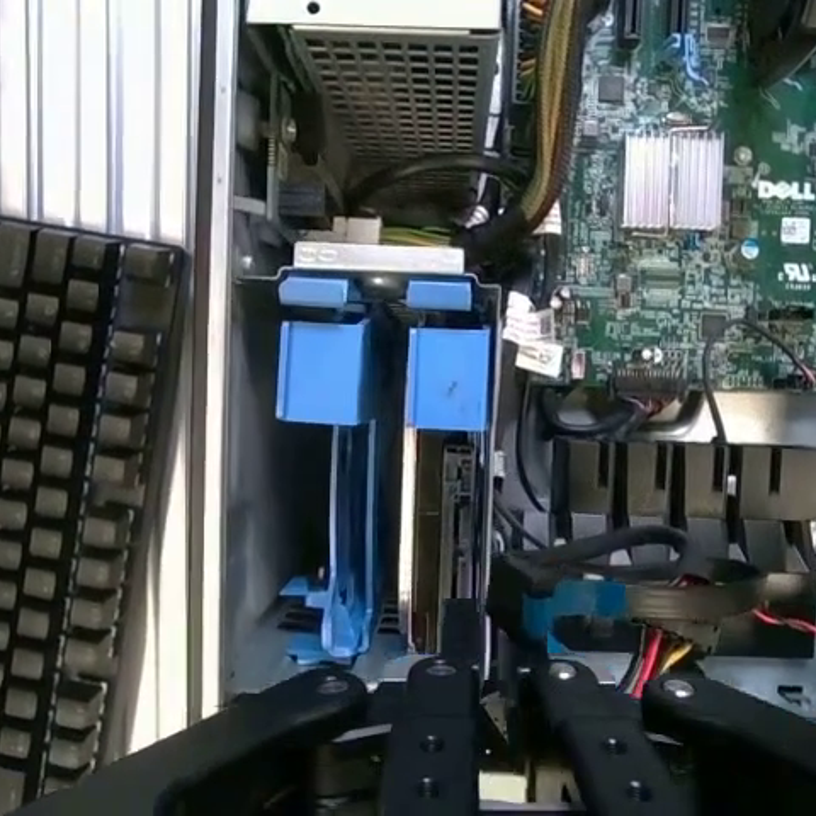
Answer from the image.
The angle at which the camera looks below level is 85°.
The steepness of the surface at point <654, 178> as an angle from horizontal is 3°.
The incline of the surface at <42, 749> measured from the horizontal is 4°.
